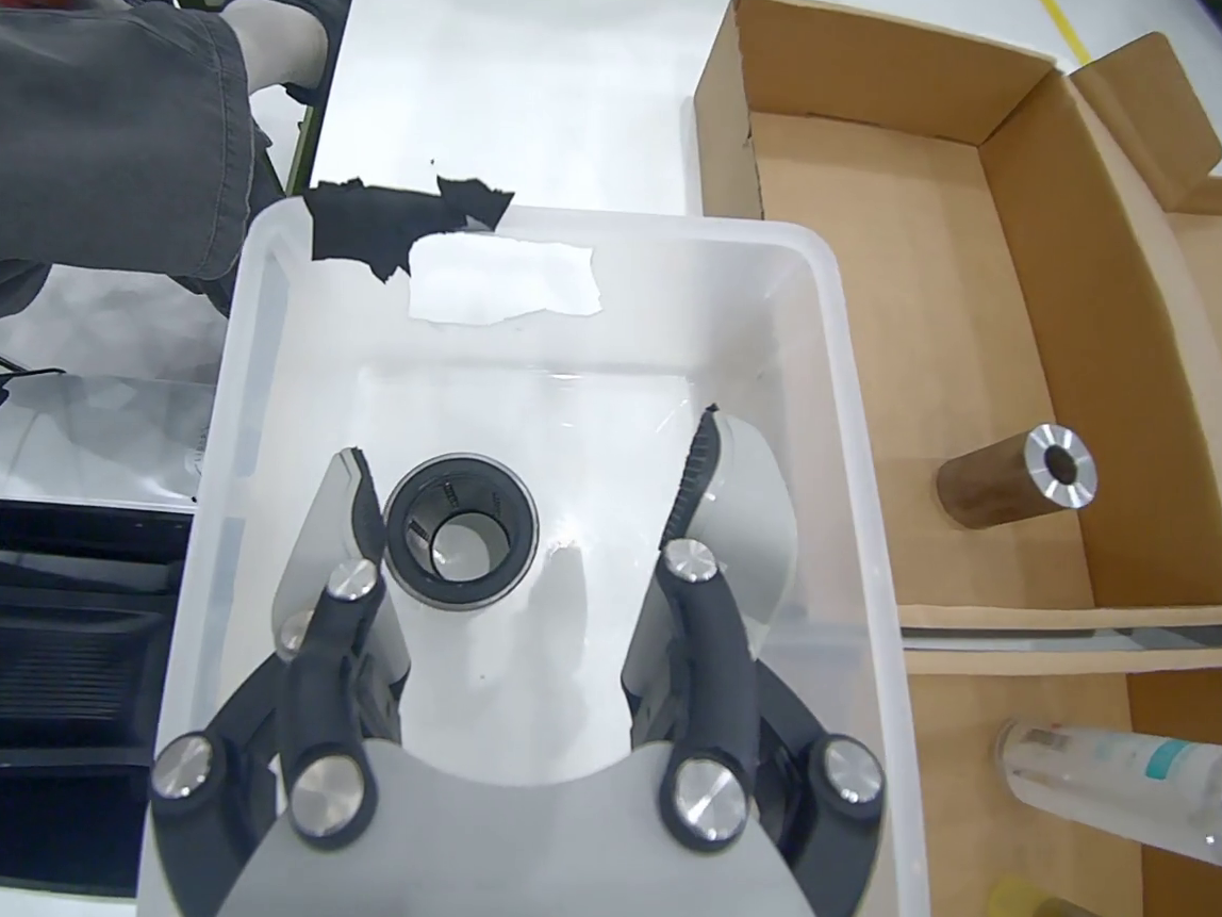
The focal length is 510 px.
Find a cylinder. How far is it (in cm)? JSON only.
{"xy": [1018, 476], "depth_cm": 20.8}
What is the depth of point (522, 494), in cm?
16.9
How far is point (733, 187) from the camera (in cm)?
24.8
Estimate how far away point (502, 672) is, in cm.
21.9
